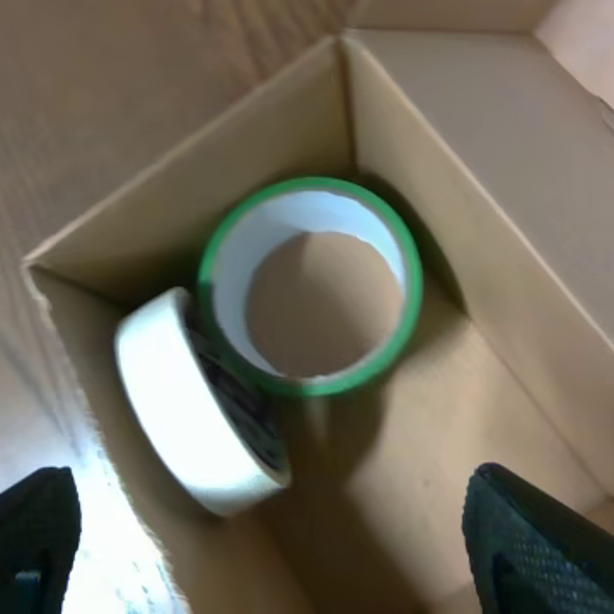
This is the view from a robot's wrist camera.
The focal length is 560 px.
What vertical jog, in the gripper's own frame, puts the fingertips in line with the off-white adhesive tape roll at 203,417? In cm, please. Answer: Down: 3.5 cm
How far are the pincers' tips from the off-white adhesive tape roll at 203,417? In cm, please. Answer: Around 8.5 cm
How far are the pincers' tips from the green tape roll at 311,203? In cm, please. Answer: Around 16.6 cm
